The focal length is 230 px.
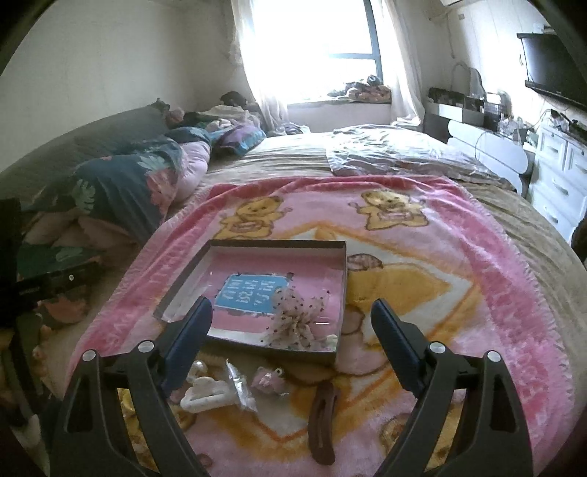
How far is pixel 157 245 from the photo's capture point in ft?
1.81

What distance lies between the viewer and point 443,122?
5.693ft

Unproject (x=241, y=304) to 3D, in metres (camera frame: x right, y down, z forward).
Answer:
(-0.085, 0.108, 0.365)

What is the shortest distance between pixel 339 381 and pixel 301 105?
9.387 ft

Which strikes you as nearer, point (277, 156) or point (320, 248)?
point (320, 248)

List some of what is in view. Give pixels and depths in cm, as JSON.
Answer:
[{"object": "sheer spotted bow", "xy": [295, 323], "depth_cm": 29.4}, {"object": "brown hair clip", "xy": [323, 422], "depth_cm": 18.3}]

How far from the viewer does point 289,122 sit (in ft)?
8.00

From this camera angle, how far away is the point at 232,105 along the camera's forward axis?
224.0 cm

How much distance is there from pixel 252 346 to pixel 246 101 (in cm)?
280.0

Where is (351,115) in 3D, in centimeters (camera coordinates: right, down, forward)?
(73.9, -154.1, 239.4)

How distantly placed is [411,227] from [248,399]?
470 mm

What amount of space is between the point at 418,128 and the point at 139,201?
105.75 inches

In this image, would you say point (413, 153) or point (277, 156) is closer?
point (413, 153)

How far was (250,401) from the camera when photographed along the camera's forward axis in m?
0.20

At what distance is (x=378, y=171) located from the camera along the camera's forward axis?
0.73m

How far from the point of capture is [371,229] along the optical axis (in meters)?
0.49

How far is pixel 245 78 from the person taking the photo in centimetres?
218.9

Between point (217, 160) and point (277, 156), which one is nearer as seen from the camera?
point (277, 156)
